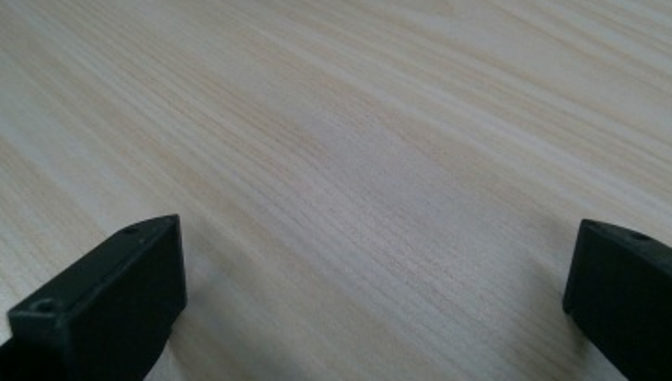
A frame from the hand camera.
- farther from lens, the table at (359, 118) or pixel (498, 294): the table at (359, 118)
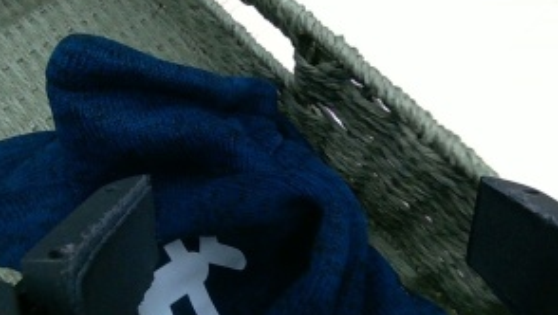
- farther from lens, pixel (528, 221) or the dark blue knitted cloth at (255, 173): the dark blue knitted cloth at (255, 173)
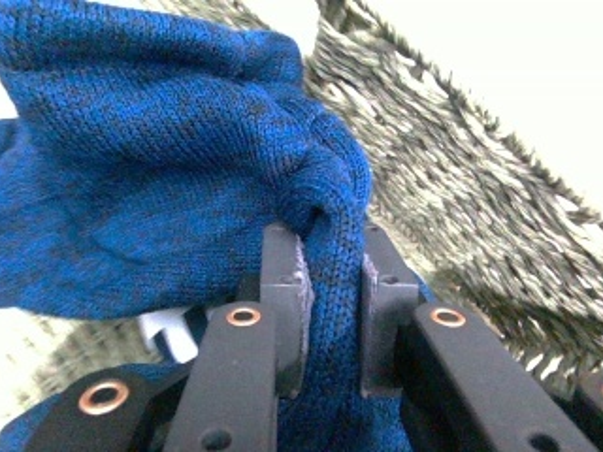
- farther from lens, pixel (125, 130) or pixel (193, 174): pixel (193, 174)
